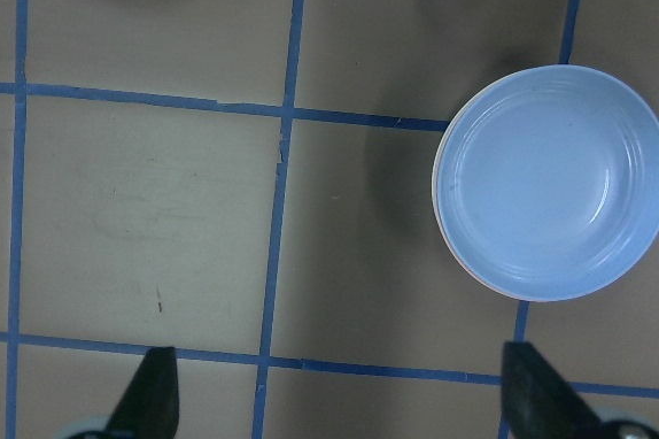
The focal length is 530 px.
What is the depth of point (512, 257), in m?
0.492
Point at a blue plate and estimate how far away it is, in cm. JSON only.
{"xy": [545, 177], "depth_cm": 48.9}
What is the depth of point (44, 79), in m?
0.483
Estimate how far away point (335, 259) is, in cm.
50.5
